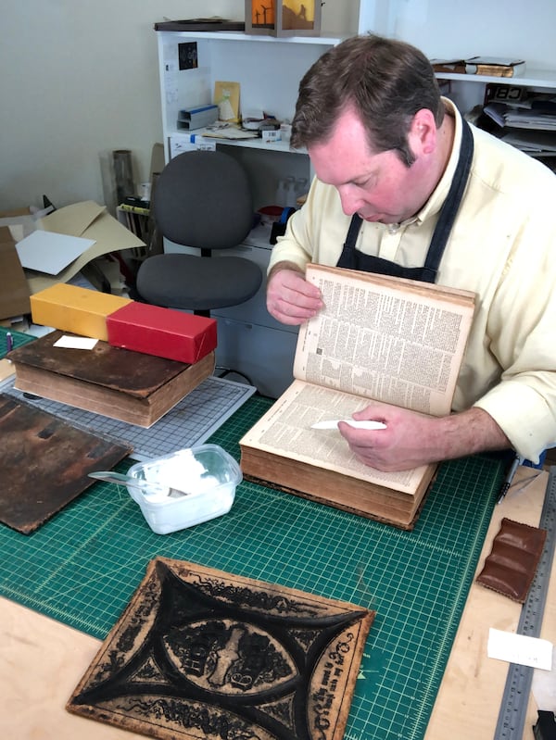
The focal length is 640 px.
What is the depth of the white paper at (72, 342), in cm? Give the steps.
Edge pixels: (56, 341), (95, 346)
Actual size ≈ 8.6 cm
Apparent size = sqrt((95 - 56)^2 + (346 - 341)^2) = 39 px
Distance from the camera = focal length * actual size / apparent size = 640 * 8.6 / 39 = 141.1 cm
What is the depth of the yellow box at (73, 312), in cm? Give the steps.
Edge pixels: (30, 299), (129, 302)
Actual size ≈ 22.2 cm
Apparent size = sqrt((129 - 30)^2 + (302 - 299)^2) = 99 px
Distance from the camera = focal length * actual size / apparent size = 640 * 22.2 / 99 = 143.5 cm
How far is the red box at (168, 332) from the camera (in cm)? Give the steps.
Edge pixels: (106, 320), (216, 345)
Actual size ≈ 23.7 cm
Apparent size = sqrt((216 - 106)^2 + (345 - 320)^2) = 113 px
Distance from the camera = focal length * actual size / apparent size = 640 * 23.7 / 113 = 134.2 cm
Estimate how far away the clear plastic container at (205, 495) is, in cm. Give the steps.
Edge pixels: (133, 500), (240, 469)
Actual size ≈ 18.8 cm
Apparent size = sqrt((240 - 133)^2 + (500 - 469)^2) = 111 px
Distance from the camera = focal length * actual size / apparent size = 640 * 18.8 / 111 = 108.4 cm
